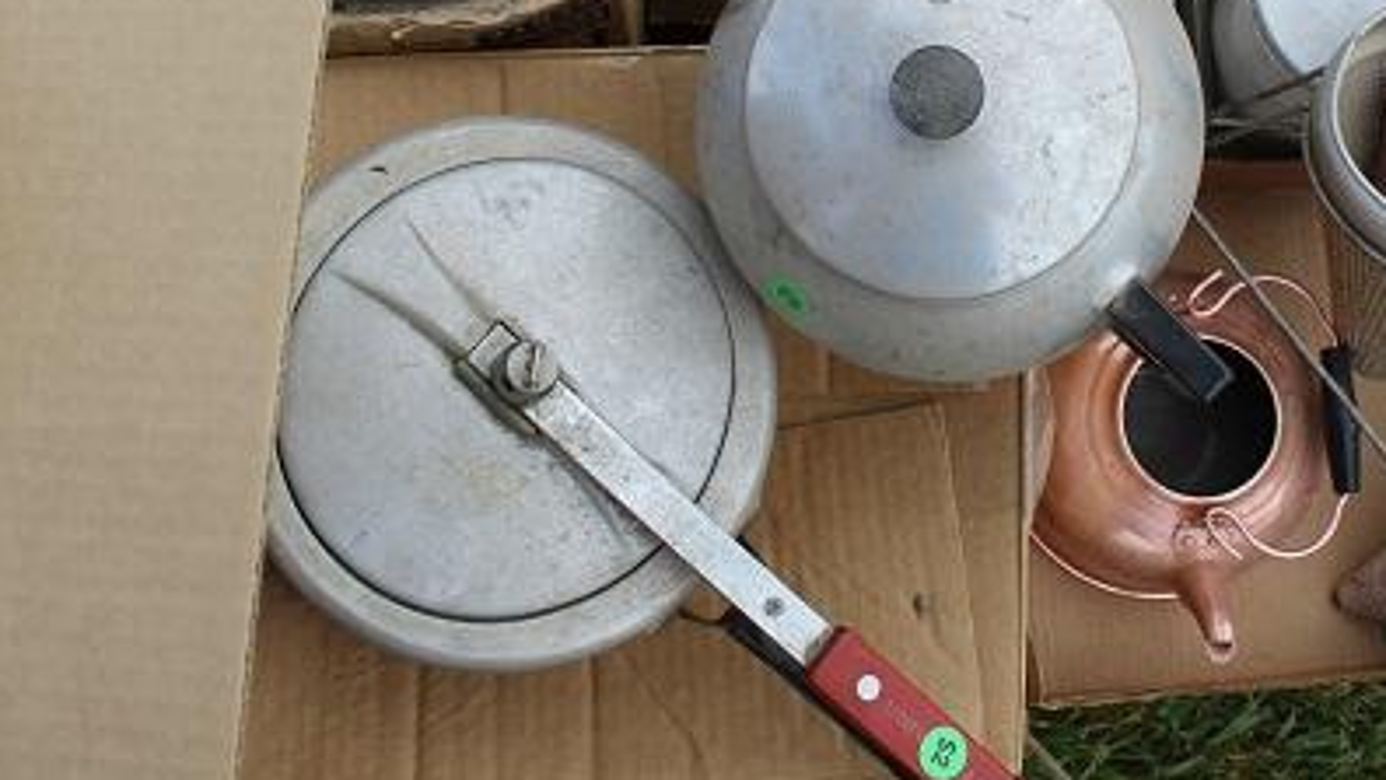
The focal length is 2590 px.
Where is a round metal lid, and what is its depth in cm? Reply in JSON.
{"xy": [446, 456], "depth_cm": 107.9}
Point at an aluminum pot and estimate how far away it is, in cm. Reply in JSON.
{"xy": [950, 127], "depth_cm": 103.0}
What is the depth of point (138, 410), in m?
0.91
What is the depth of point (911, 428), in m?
1.18
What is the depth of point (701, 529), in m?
1.07
